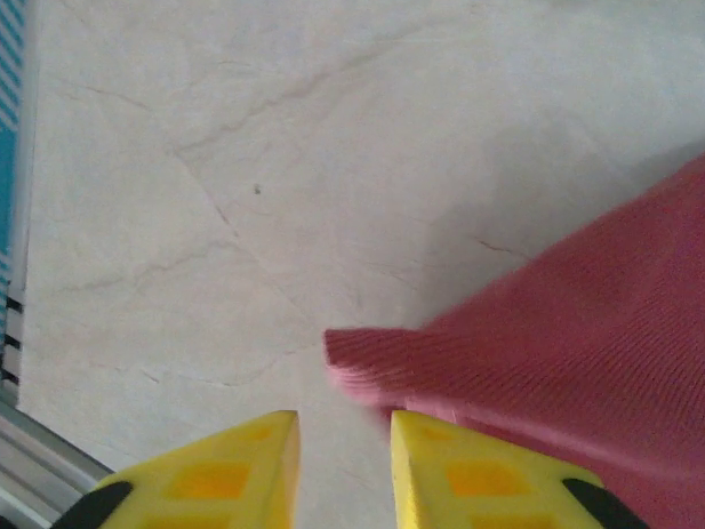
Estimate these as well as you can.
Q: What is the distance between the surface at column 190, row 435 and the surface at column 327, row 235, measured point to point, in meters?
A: 0.141 meters
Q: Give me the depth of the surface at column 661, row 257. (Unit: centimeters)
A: 13.4 centimeters
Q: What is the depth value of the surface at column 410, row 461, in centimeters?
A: 7.1 centimeters
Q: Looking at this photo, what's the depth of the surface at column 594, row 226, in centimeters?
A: 15.3 centimeters
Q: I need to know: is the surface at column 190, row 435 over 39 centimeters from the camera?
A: no
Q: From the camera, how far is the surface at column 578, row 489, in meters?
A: 0.062 meters
